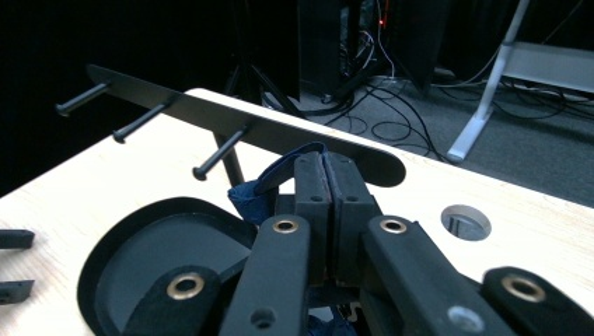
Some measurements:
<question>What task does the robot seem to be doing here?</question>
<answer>Handling dark blue fabric at a rack with pegs</answer>
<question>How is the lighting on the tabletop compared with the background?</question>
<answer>Tabletop bright, background dark</answer>
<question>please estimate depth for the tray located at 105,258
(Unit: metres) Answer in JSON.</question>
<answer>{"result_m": 0.33}</answer>
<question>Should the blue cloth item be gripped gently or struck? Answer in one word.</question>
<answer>Gently</answer>
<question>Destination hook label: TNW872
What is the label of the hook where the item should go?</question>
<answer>TNW872</answer>
